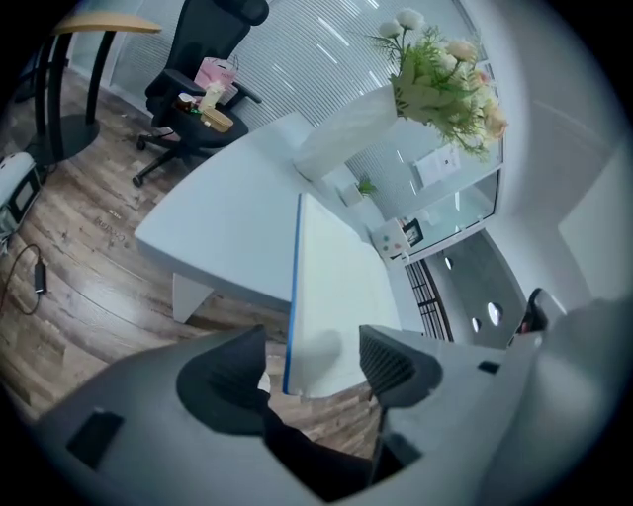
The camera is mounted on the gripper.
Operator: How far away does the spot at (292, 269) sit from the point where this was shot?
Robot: 12.6 centimetres
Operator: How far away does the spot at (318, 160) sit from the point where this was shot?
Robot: 21.0 centimetres
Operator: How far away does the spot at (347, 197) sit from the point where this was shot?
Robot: 34.8 centimetres
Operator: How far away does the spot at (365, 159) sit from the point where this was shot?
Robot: 106.8 centimetres
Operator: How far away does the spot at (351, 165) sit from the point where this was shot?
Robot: 111.2 centimetres
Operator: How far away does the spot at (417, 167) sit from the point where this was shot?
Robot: 107.3 centimetres
